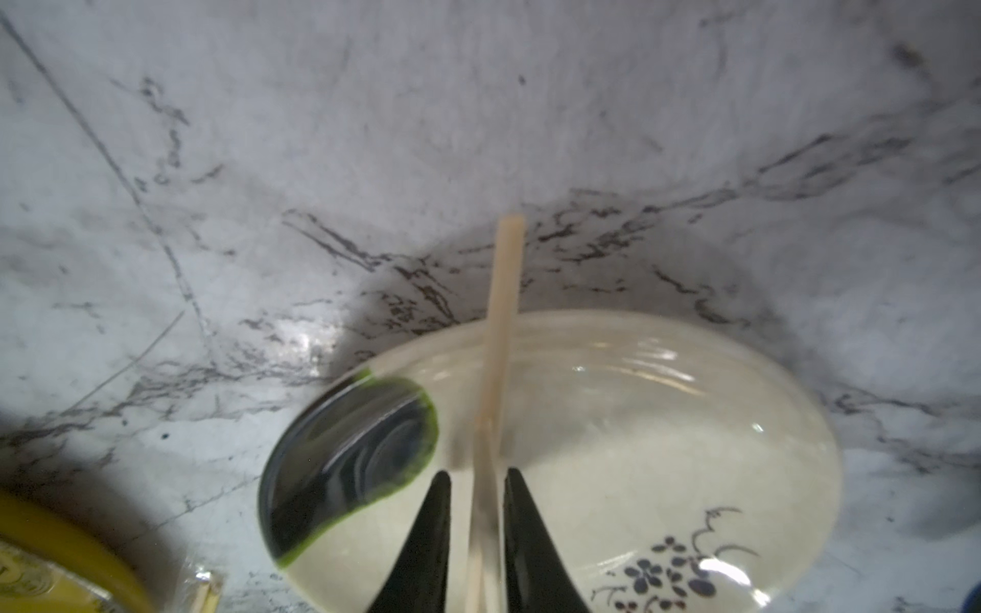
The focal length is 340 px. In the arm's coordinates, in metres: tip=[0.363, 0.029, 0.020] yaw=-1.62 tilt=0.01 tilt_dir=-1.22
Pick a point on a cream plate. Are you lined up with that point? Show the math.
Cream plate: pixel (691, 425)
Where the gripper would land: (480, 473)
Error right in the picture ≈ 0.055 m
Error up in the picture ≈ 0.021 m
Picture right, in the arm's axes = (cos(yaw), sin(yaw)) = (cos(-1.62), sin(-1.62)) = (-0.049, -0.999)
Picture up, in the arm's axes = (-sin(yaw), cos(yaw)) = (0.999, -0.049)
Move = error right × picture right + error up × picture up = 0.055 × (-0.049, -0.999) + 0.021 × (0.999, -0.049) = (0.018, -0.056) m
Target = tip + move = (0.363, 0.029) + (0.018, -0.056) = (0.381, -0.027) m
Length of the move = √(0.018² + (-0.056)²) = 0.059 m
Lined up (within 0.02 m)? 0.059 ≥ 0.02, so no
